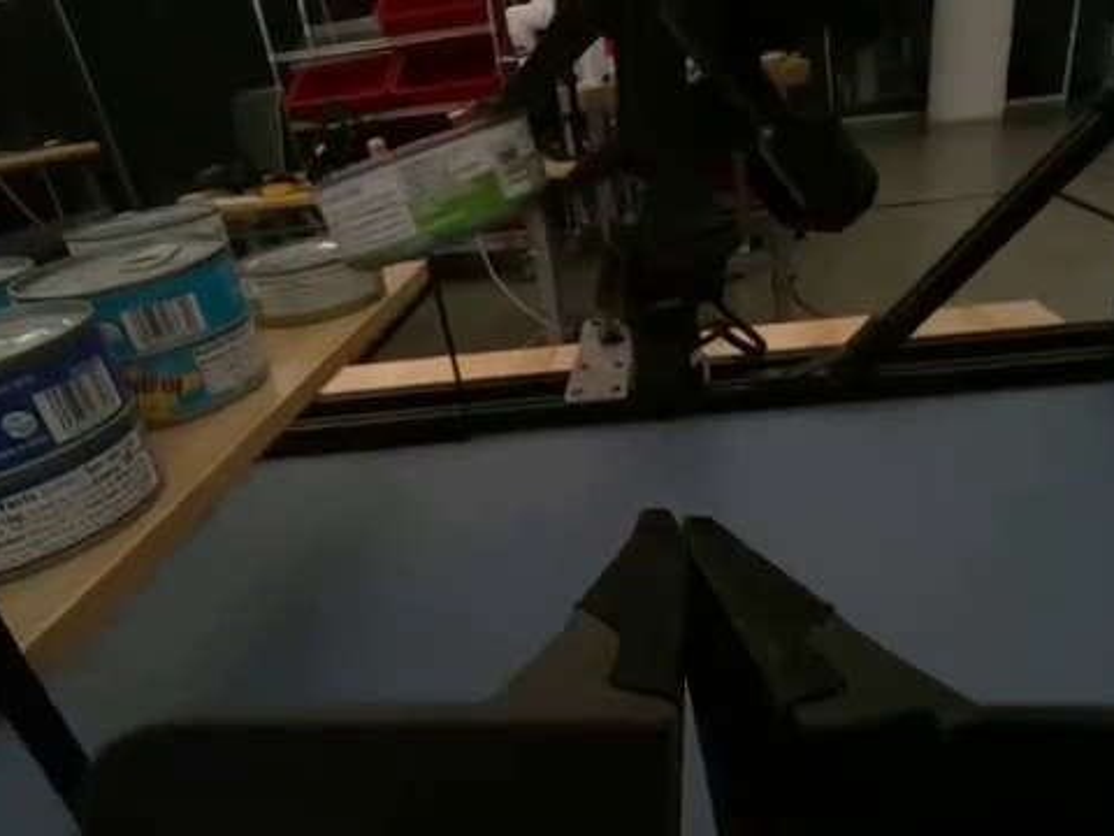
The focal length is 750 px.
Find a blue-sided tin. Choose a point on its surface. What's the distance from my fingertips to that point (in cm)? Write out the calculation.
Where the fingertips would meet: at (694, 555), depth ~ 11.0 cm
Blue-sided tin: at (189, 379), depth ~ 32.2 cm
Forward = object depth - fingertip depth = 32.2 - 11.0 = 21.2 cm
Right of the fingertips ~ -19.8 cm
Down from the fingertips ~ -3.8 cm
Distance = sqrt(forward**2 + right**2 + down**2) = sqrt(21.2**2 + (-19.8)**2 + (-3.8)**2) = 29.3 cm
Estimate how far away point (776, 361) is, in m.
0.625
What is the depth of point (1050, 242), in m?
3.249
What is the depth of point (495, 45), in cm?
349.0
